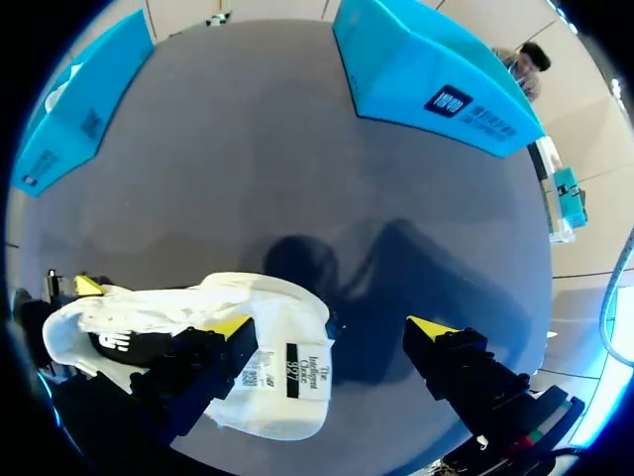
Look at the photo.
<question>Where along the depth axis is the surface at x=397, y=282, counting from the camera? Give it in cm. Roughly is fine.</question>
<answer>22 centimetres</answer>
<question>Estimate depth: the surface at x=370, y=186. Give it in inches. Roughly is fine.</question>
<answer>9 inches</answer>
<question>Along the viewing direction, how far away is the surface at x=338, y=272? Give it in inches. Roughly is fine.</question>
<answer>8 inches</answer>
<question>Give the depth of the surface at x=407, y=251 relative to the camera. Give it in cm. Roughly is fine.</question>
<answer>23 centimetres</answer>
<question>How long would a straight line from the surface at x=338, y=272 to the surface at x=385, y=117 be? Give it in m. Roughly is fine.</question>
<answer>0.21 metres</answer>
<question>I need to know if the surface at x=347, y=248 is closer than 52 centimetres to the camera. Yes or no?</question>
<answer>Yes</answer>
